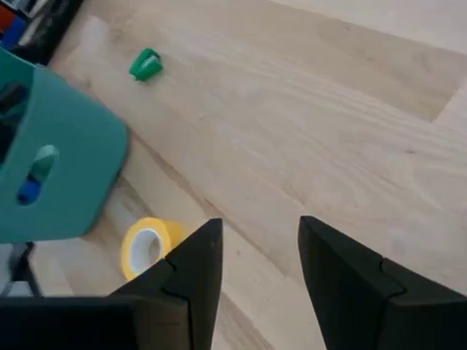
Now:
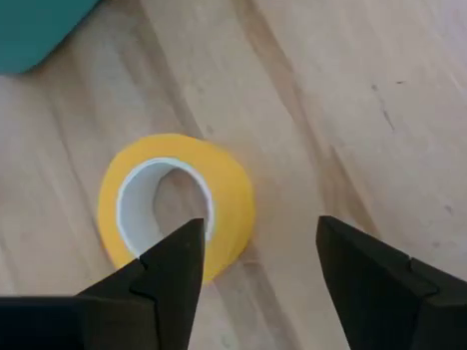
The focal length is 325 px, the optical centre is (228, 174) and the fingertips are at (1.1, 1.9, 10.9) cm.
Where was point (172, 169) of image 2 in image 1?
[153, 238]
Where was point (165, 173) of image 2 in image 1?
[151, 240]
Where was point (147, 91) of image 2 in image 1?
[136, 213]
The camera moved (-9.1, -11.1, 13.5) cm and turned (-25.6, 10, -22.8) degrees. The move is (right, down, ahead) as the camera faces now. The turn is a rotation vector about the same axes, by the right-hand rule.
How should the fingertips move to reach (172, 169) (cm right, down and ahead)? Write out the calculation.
Match in image 1: (153, 238)
Lens distortion: small
With the camera's turn undone = (153, 238) rotated by (25.6, -10, 22.8) degrees = (96, 43)
Parallax in y = 43 - 169 = -126 px
Pixels from centre = 43 - 174 = -131 px
Depth = (focal length * move down - pixels from centre * move ahead) / parallax = (325 * (-11.1) - (-131) * 13.5) / (-126) = (-3607.5 - (-1768.5)) / (-126) = -1839 / (-126) = 14.6 cm
Right of the camera = (x - centre x) * depth / focal length = (172 - 228) * 14.6 / 325 = -2.5 cm
Down from the camera = (y - centre y) * depth / focal length = (169 - 174) * 14.6 / 325 = -0.2 cm
Offset = (right, down, depth) - fingertips = (-2.5, -0.2, 14.6) - (1.1, 1.9, 10.9) = (-3.6, -2.1, 3.7) cm
Between the fingers? no
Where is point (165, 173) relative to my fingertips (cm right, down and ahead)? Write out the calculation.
Match in image 1: (151, 240)
Lens distortion: small
With the camera's turn undone = (151, 240) rotated by (25.6, -10, 22.8) degrees = (93, 44)
Parallax in y = 44 - 173 = -129 px
Pixels from centre = 44 - 174 = -130 px
Depth = (focal length * move down - pixels from centre * move ahead) / parallax = (325 * (-11.1) - (-130) * 13.5) / (-129) = (-3607.5 - (-1755)) / (-129) = -1852.5 / (-129) = 14.4 cm
Right of the camera = (x - centre x) * depth / focal length = (165 - 228) * 14.4 / 325 = -2.8 cm
Down from the camera = (y - centre y) * depth / focal length = (173 - 174) * 14.4 / 325 = 0.0 cm
Offset = (right, down, depth) - fingertips = (-2.8, 0.0, 14.4) - (1.1, 1.9, 10.9) = (-3.9, -1.9, 3.5) cm
Between the fingers? no
